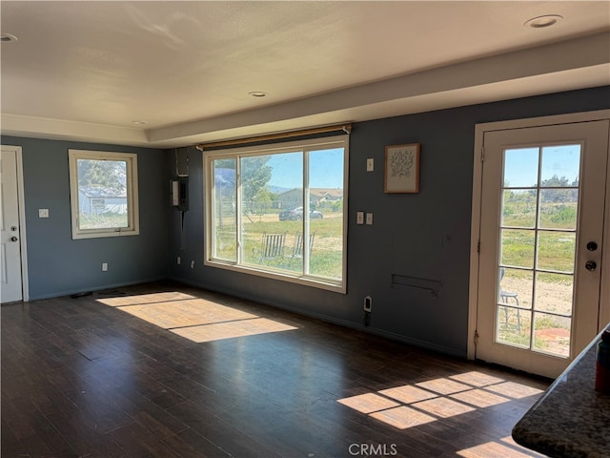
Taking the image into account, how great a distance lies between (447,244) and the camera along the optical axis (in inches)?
141

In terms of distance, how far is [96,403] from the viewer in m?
2.75

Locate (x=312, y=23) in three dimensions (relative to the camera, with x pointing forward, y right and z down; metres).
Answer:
(2.17, 0.04, -1.09)

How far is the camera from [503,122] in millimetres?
3182

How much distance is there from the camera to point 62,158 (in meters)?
5.58

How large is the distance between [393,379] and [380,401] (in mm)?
377

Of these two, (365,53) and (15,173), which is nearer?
(365,53)

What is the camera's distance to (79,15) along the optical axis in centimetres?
209

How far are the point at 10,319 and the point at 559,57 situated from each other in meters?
5.65

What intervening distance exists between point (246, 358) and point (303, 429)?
3.89 ft

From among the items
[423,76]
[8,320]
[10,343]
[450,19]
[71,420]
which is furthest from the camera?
[8,320]

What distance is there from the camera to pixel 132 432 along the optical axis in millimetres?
2404

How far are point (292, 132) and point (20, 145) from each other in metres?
3.53

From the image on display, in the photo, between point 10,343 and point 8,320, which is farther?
point 8,320

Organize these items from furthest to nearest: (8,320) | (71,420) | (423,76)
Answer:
(8,320) → (423,76) → (71,420)

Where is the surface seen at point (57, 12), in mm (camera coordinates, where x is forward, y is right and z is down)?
(2053, -1245, -1087)

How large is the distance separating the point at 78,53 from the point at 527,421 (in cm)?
306

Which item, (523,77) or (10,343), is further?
(10,343)

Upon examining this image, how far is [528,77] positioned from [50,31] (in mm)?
2858

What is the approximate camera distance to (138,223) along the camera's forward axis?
21.2ft

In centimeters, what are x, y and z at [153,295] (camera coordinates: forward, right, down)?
(573, -212, 93)

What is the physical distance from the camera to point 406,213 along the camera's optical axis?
12.6ft

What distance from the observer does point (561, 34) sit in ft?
7.61
